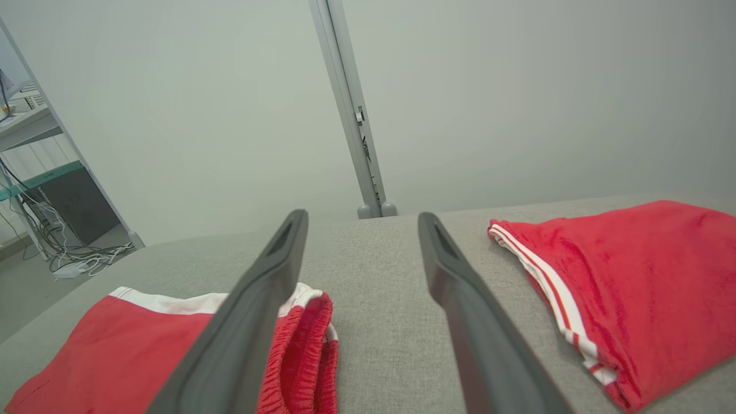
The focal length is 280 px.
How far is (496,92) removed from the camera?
59.3cm

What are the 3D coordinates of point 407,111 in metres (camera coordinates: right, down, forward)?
(0.096, -0.216, 0.654)

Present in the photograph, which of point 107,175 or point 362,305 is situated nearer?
point 362,305

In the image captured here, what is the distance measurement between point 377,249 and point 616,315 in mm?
240

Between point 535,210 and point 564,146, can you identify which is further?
point 564,146

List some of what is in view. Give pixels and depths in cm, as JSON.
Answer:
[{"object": "striped garment", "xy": [632, 276], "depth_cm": 21.8}]

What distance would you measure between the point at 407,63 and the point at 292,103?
0.965ft

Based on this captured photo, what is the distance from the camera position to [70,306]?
42.2 cm

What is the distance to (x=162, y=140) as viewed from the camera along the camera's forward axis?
0.864m

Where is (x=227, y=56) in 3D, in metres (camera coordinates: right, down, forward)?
(-0.340, -0.362, 0.686)

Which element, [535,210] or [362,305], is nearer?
[362,305]

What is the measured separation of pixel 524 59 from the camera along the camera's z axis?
551 mm

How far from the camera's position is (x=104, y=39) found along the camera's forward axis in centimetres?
73.5

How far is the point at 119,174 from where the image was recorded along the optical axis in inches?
38.89

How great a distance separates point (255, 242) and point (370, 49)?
0.464 meters

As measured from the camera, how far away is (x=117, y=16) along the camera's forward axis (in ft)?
2.283

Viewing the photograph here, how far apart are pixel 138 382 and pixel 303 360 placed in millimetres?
153

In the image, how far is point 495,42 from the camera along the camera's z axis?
549 millimetres
